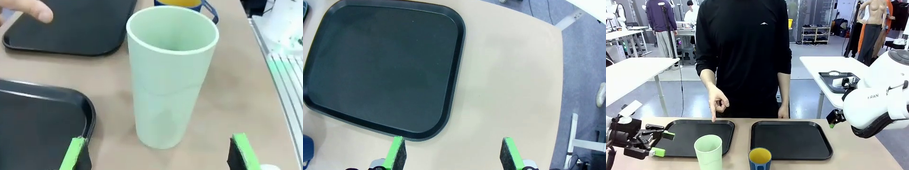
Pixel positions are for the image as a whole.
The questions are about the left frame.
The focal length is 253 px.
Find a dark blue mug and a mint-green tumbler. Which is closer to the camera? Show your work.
Dark blue mug: at (182, 0), depth ≈ 42.5 cm
Mint-green tumbler: at (171, 75), depth ≈ 21.8 cm
Comparison: 21.8 < 42.5
Closer: mint-green tumbler
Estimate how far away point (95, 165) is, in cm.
28.9
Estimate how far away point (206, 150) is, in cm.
31.8
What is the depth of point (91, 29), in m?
0.51
